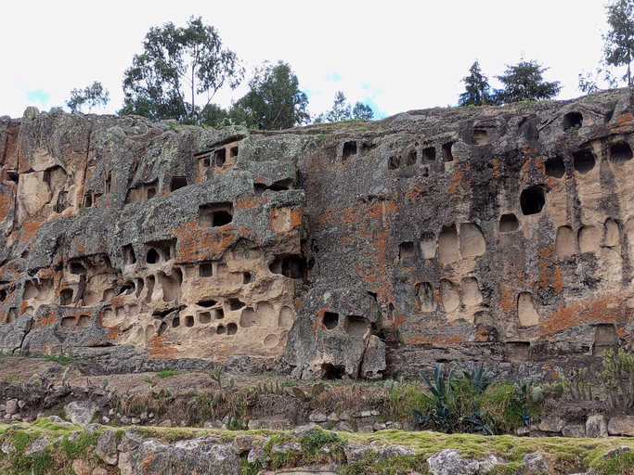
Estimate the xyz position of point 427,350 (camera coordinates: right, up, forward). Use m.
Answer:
(3.29, -3.36, 20.20)

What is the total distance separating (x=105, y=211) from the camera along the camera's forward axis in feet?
87.4

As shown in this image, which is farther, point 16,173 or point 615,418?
point 16,173

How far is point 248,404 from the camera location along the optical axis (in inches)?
620

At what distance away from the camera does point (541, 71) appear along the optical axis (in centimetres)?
3457

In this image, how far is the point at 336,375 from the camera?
62.3 ft

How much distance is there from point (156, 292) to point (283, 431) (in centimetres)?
1682

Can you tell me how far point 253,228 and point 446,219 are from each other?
6294mm

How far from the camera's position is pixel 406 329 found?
820 inches

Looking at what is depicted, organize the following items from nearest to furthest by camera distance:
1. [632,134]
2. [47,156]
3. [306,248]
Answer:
1. [632,134]
2. [306,248]
3. [47,156]

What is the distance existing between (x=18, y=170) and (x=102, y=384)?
17.6 meters

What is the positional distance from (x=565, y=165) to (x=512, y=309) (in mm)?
4650

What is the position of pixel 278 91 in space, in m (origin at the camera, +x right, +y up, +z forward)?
(-2.33, 8.94, 41.42)

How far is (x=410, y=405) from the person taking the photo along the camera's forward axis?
14354mm

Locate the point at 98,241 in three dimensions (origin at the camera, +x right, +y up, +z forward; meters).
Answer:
(-8.37, -0.16, 25.91)

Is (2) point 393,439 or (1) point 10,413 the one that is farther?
(1) point 10,413

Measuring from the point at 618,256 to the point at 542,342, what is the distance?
3.23 meters

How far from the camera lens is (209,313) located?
23.1 meters

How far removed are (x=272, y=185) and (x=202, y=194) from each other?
248 cm

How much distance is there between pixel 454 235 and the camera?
21681 mm

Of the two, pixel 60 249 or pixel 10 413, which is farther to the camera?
pixel 60 249

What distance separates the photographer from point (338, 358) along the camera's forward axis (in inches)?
738

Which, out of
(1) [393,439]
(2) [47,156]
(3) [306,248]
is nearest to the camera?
(1) [393,439]
